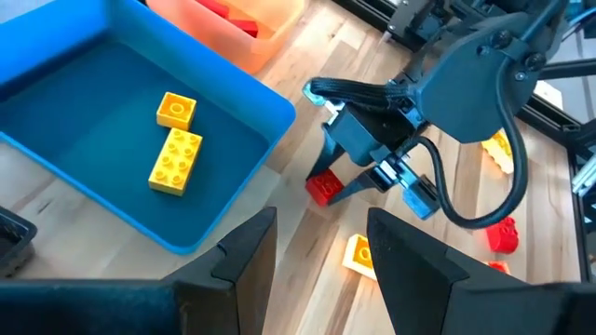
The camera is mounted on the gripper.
Working rightmost-first in the camera view, which should be grasped before the other, the red block at (323, 185) or the yellow-orange studded plastic brick at (172, 168)? The red block.
Is the strip of image to the left of the black basket at (17, 229) narrower than the strip to its right? Yes.
Which direction, right or left from the camera's perspective, does the yellow-orange studded plastic brick at (172, 168) travel if someone pushes it directly toward the red block at (323, 185)? Right.
